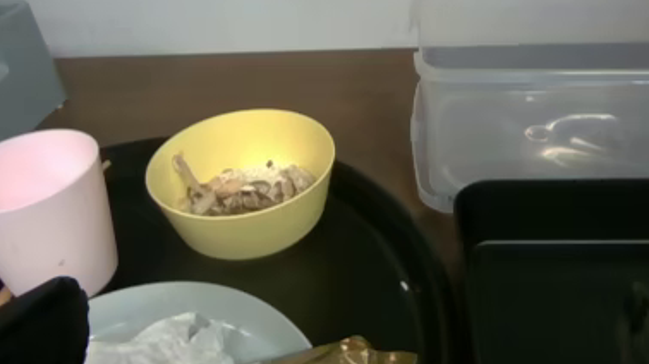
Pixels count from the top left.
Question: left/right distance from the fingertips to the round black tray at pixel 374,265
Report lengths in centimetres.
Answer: 1.4 cm right.

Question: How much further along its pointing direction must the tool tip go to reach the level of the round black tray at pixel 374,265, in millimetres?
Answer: 189 mm.

